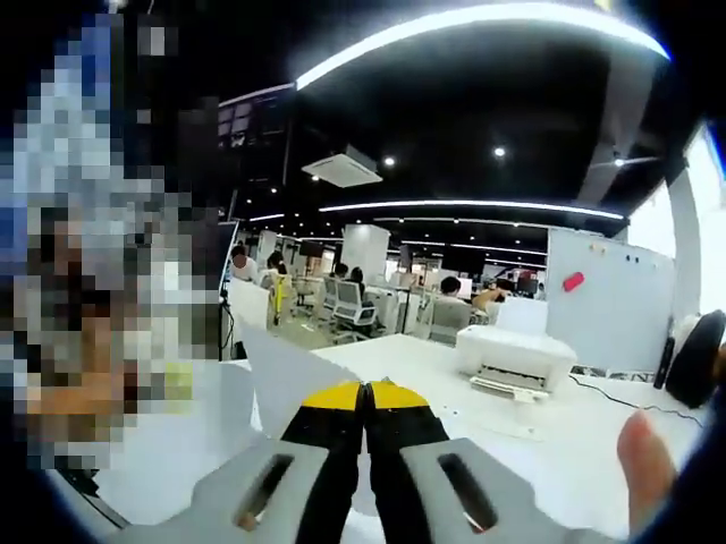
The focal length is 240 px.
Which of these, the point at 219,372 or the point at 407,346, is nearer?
the point at 219,372

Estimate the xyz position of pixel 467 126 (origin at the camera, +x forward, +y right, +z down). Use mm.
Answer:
(2186, 1217, -1741)

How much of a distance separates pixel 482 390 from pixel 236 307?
195.6cm

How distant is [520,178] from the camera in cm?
289.5

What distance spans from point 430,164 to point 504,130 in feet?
4.51

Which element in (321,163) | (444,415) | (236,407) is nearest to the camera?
(236,407)

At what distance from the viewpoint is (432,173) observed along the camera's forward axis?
3524 mm

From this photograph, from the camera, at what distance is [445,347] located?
1051mm

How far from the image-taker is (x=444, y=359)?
34.13 inches

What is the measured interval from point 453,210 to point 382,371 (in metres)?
4.80

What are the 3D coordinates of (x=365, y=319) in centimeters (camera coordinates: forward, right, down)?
(323.7, 3.5, 59.4)

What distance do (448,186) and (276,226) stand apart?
3.73m

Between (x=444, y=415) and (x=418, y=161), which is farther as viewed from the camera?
(x=418, y=161)

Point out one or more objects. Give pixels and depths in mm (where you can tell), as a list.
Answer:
- whiteboard (618, 300)
- white printer (516, 357): 613 mm
- white table (533, 448)

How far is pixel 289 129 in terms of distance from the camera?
600 millimetres

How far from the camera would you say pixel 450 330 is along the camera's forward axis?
7.615ft

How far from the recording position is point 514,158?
2479 millimetres

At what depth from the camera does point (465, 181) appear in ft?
11.49
